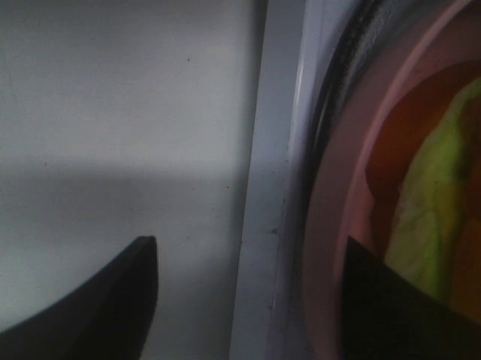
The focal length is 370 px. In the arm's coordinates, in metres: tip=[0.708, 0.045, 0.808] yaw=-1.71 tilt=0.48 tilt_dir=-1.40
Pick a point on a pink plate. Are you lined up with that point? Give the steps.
Pink plate: pixel (336, 226)
Where the gripper would land: (178, 205)
Offset right in the picture ≈ 0.024 m
Offset up in the picture ≈ 0.015 m (as if seen from straight overhead; perspective puts the point's pixel below the landing spot)
Picture right, in the arm's axes = (cos(yaw), sin(yaw)) = (cos(-1.71), sin(-1.71)) = (-0.139, -0.990)
Picture up, in the arm's axes = (-sin(yaw), cos(yaw)) = (0.990, -0.139)
Move = offset right × picture right + offset up × picture up = 0.024 × (-0.139, -0.990) + 0.015 × (0.990, -0.139) = (0.012, -0.026) m
Target = tip + move = (0.708, 0.045) + (0.012, -0.026) = (0.720, 0.019) m
Length of the move = √(0.012² + (-0.026)²) = 0.029 m
Lined up (within 0.02 m)? 0.029 ≥ 0.02, so no
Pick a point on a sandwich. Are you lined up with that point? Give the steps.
Sandwich: pixel (430, 226)
Where the gripper would land: (178, 205)
Offset right in the picture ≈ 0.069 m
Offset up in the picture ≈ 0.007 m (as if seen from straight overhead; perspective puts the point's pixel below the landing spot)
Picture right, in the arm's axes = (cos(yaw), sin(yaw)) = (cos(-1.71), sin(-1.71)) = (-0.139, -0.990)
Picture up, in the arm's axes = (-sin(yaw), cos(yaw)) = (0.990, -0.139)
Move = offset right × picture right + offset up × picture up = 0.069 × (-0.139, -0.990) + 0.007 × (0.990, -0.139) = (-0.003, -0.069) m
Target = tip + move = (0.708, 0.045) + (-0.003, -0.069) = (0.705, -0.024) m
Length of the move = √((-0.003)² + (-0.069)²) = 0.069 m
Lined up (within 0.02 m)? 0.069 ≥ 0.02, so no
